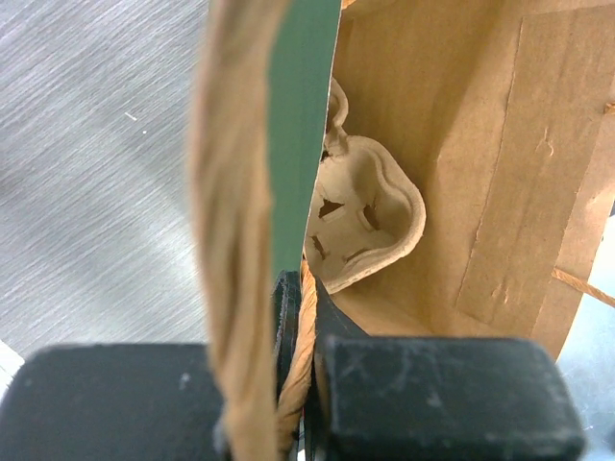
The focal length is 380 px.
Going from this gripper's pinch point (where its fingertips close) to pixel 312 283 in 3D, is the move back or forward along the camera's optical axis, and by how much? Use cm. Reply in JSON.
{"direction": "back", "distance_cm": 2.3}

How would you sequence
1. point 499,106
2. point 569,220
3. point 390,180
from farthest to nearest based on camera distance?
point 390,180 → point 499,106 → point 569,220

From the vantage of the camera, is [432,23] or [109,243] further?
[109,243]

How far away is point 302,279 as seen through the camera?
0.133 meters

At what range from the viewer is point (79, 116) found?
338 millimetres

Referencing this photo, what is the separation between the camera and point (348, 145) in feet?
0.862

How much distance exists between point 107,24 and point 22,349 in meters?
0.325

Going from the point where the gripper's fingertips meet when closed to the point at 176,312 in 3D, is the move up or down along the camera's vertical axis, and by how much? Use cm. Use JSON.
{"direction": "down", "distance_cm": 6.7}

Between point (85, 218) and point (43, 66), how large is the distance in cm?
13.6

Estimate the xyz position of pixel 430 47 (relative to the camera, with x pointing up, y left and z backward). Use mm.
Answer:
(114, -75, -231)

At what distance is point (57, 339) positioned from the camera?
38.2cm

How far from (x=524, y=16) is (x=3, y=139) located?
40.4cm

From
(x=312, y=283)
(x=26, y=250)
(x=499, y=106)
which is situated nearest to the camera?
(x=312, y=283)

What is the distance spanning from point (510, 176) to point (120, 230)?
33.9 cm

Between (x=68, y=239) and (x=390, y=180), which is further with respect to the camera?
(x=68, y=239)

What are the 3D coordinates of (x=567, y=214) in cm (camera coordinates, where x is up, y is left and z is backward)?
(0.8, -11.4, -16.5)

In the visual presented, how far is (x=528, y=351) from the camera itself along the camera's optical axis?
0.110 feet

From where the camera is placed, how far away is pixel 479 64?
0.646ft

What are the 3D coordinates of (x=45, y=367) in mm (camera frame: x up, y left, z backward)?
(-12, 23, -32)

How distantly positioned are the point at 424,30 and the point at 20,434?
0.269 metres

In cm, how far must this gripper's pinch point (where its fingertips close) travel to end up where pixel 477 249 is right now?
10.7

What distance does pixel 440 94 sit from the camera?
0.224m

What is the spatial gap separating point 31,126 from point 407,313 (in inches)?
13.99

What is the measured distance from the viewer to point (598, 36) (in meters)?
0.154

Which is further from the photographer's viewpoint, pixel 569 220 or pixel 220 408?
pixel 569 220

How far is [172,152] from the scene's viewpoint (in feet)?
1.179

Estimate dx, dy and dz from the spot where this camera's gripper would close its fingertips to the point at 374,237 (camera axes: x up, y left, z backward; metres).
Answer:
(0.015, -0.047, -0.102)
